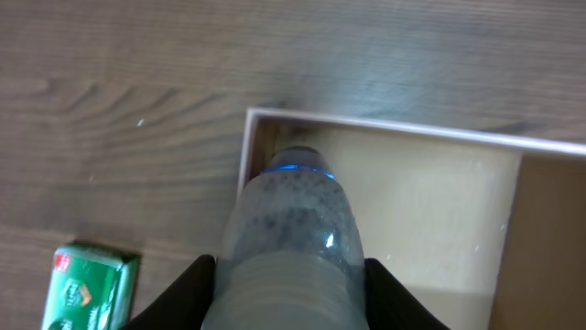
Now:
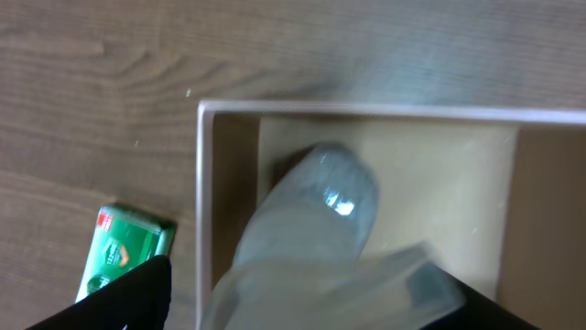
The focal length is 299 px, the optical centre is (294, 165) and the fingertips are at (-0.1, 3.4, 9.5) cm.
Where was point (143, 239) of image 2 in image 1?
[104, 275]
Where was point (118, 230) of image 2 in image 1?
[77, 269]
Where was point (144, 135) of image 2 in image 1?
[98, 168]
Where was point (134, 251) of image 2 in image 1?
[96, 289]
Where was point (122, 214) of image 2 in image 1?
[81, 252]
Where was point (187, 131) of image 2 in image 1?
[143, 161]
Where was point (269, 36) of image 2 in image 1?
[216, 60]
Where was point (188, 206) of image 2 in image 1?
[151, 237]
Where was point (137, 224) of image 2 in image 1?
[98, 260]
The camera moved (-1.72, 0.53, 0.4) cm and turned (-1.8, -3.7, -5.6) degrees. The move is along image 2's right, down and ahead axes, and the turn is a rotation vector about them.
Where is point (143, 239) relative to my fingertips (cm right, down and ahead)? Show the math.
In image 1: (104, 275)
Lens distortion: small
With the camera's turn undone = (104, 275) rotated by (1.8, 3.7, 5.6) degrees = (123, 243)
Shift in x = 123 - 143 = -20 px
Pixels from centre = 123 - 294 = -171 px
Depth = (focal length * move right - pixels from centre * move ahead) / shift = (299 * (-1.72) - (-171) * 0.4) / (-20) = (-514.28 - (-68.4)) / (-20) = -445.88 / (-20) = 22.3 cm
Right of the camera ≈ -11.4 cm
Down from the camera ≈ 5.6 cm
From the fingertips = (right, down, depth) - fingertips = (-11.4, 5.6, 22.3) - (-0.1, 3.4, 9.5) = (-11.3, 2.2, 12.8) cm
Between the fingers? no
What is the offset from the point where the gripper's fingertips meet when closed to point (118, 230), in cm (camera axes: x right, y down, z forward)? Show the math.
In image 1: (77, 269)
Lens distortion: small, but the point shifts too little to triangulate reliably
Depth ≈ 22.3 cm
Right of the camera ≈ -13.3 cm
Down from the camera ≈ 4.9 cm
From the fingertips = (right, down, depth) - fingertips = (-13.3, 4.9, 22.3) - (-0.1, 3.4, 9.5) = (-13.2, 1.5, 12.8) cm
Between the fingers? no
